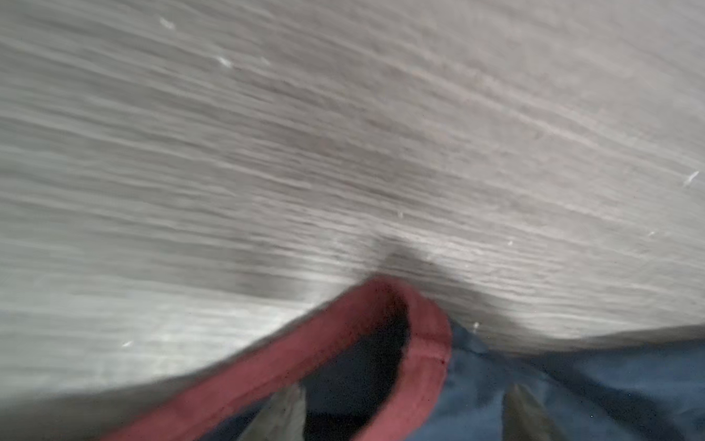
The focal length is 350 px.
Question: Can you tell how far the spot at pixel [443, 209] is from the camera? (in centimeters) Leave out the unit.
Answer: 12.1

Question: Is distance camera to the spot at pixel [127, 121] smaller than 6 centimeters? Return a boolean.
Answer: False

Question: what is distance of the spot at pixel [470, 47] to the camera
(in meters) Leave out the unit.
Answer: 0.108

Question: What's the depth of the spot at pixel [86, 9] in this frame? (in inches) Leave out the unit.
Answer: 3.6

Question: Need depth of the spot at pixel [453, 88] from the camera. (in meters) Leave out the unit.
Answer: 0.110

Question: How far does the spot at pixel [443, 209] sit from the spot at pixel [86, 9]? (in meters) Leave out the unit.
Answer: 0.109

